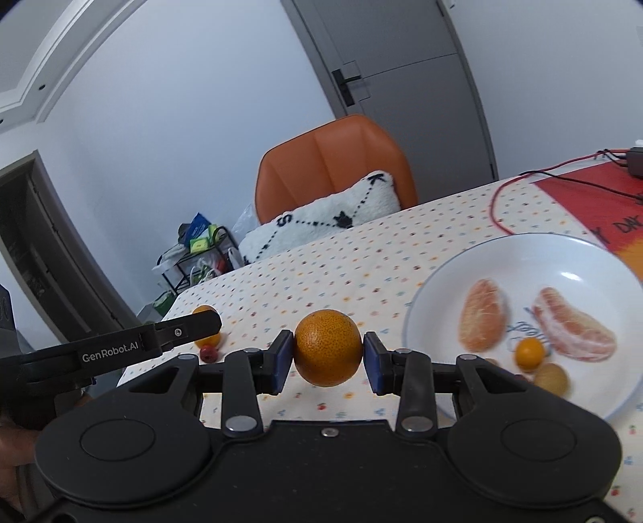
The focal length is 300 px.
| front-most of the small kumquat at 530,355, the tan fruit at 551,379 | the tan fruit |
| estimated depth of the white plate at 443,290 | 26 cm |
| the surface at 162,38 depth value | 135 cm |
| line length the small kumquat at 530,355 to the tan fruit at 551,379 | 3 cm |
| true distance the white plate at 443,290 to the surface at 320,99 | 168 cm |
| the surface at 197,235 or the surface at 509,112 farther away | the surface at 197,235 |
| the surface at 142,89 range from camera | 154 cm |
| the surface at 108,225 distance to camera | 215 cm |
